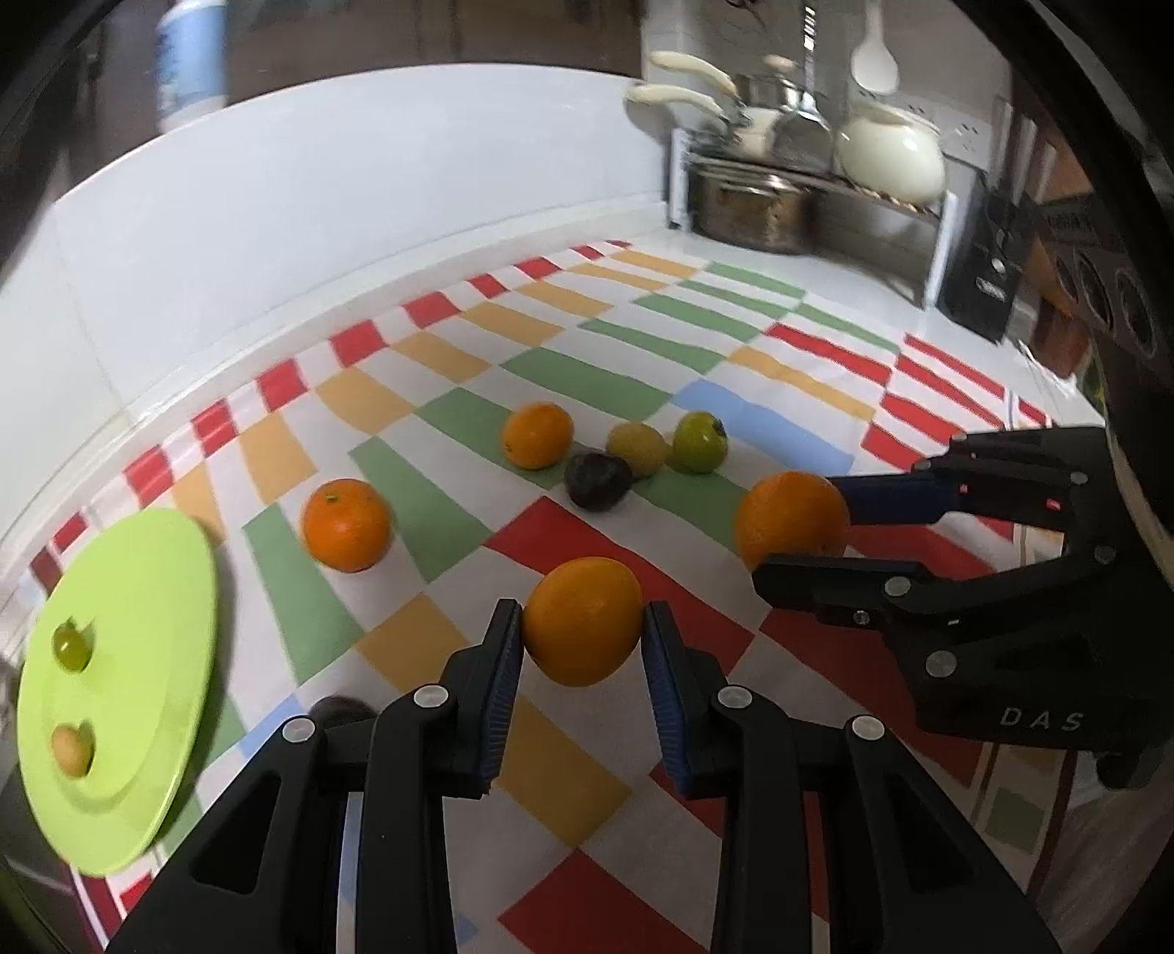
1. Would the dark fruit seen at (338, 712) get closer to the centre if the camera's view shifted right?
No
2. In a 1x2 grid whose cells are indexed by decreasing x, which cell contains the dark fruit seen at (338, 712), column 0 or column 1?
Column 1
